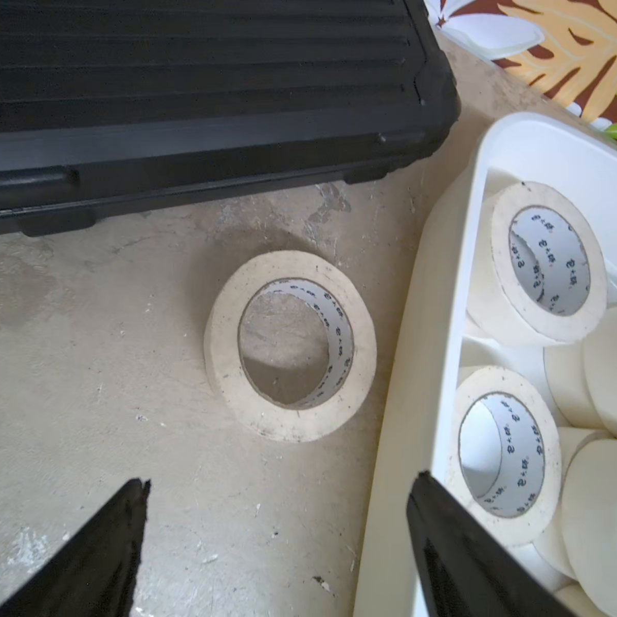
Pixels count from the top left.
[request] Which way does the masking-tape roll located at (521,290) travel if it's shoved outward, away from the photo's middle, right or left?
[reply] Right.
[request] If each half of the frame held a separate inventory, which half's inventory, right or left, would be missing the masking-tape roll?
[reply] Left.
